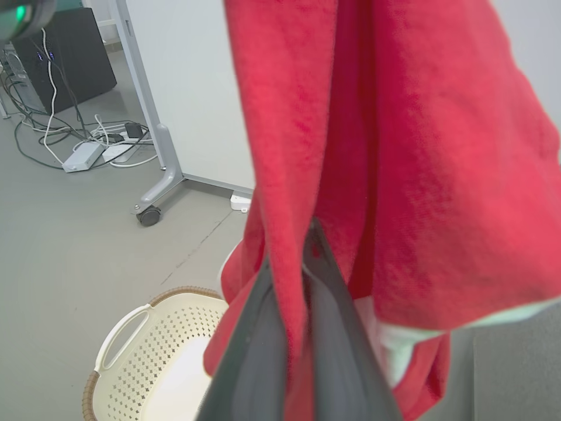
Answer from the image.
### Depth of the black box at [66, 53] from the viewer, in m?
~1.538 metres

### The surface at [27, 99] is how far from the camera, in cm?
~144.3 centimetres

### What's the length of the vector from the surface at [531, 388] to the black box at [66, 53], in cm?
~214.7 centimetres

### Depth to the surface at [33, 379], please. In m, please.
~0.544 metres

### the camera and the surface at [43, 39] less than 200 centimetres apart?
yes

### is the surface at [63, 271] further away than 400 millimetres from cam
yes

